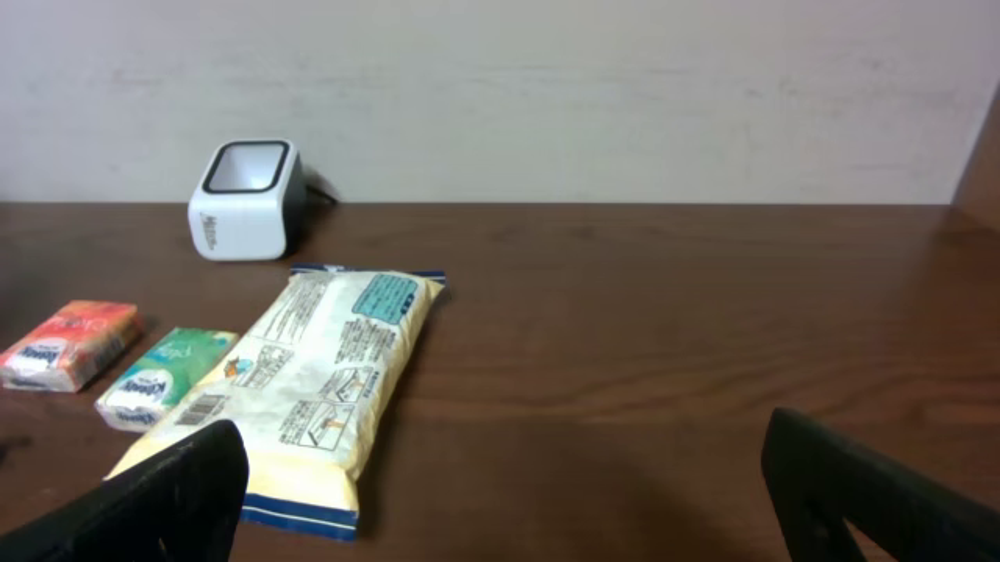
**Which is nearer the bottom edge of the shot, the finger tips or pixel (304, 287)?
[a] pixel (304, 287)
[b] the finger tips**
b

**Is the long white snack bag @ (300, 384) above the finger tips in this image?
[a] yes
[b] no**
a

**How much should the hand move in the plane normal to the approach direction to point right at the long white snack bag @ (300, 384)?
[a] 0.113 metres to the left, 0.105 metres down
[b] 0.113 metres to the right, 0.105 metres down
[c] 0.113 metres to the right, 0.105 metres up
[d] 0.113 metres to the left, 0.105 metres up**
a

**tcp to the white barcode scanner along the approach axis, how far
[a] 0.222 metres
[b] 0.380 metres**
b

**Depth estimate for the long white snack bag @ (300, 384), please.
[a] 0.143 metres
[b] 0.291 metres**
b

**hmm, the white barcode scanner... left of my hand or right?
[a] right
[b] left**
b

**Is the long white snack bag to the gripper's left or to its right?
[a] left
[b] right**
a

